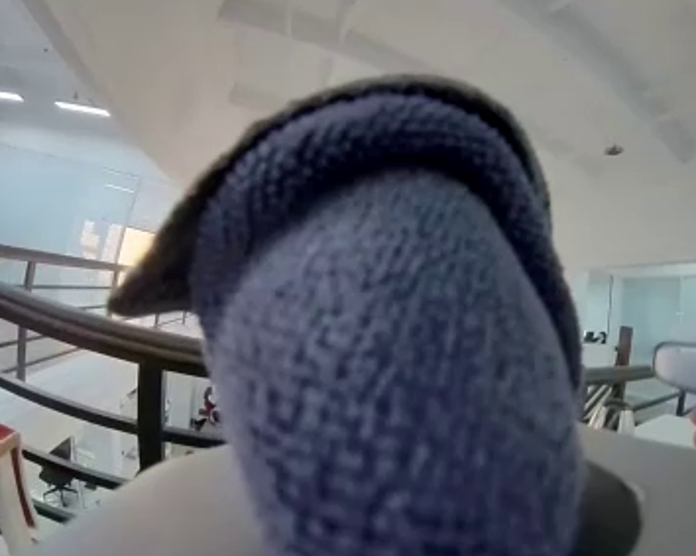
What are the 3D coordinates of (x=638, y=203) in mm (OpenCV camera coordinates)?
(3794, -1017, 2680)

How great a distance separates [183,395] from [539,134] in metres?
8.957

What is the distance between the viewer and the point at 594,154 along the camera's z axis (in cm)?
301.1

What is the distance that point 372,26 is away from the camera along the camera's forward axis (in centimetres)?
239.9

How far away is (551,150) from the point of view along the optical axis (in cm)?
314.3

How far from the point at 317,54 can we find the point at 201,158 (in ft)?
7.296

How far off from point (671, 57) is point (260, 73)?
446.2 centimetres

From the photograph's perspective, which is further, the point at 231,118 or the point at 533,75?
the point at 231,118

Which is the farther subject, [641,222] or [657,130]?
[641,222]

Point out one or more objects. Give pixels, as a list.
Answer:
- bunched blue-grey cloth (400,405)

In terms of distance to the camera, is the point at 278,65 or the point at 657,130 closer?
the point at 657,130

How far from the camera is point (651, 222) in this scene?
2.496 m

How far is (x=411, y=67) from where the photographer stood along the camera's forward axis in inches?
108.38

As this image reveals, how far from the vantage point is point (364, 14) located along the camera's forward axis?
227.9 cm

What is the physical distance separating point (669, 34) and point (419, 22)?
2.140 metres

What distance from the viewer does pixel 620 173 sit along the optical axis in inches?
115.41

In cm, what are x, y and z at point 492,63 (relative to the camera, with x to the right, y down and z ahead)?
(132.4, -220.5, 235.0)

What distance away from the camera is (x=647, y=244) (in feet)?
8.393
